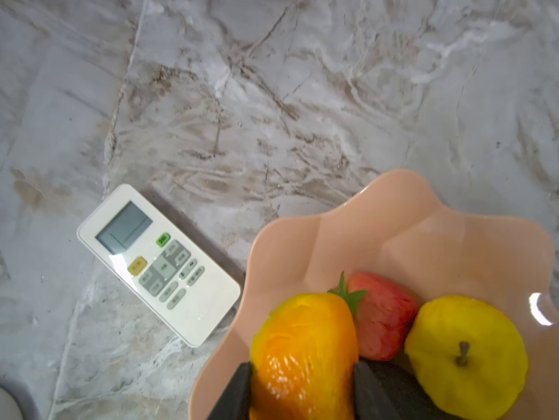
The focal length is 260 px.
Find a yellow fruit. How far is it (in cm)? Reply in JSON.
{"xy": [466, 352], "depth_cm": 14.6}
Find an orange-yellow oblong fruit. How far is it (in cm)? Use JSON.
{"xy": [304, 357], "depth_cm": 8.3}
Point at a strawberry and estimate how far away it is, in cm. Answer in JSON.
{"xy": [383, 307], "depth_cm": 16.3}
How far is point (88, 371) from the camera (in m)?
0.20
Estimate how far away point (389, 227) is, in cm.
19.5
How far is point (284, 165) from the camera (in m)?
0.24
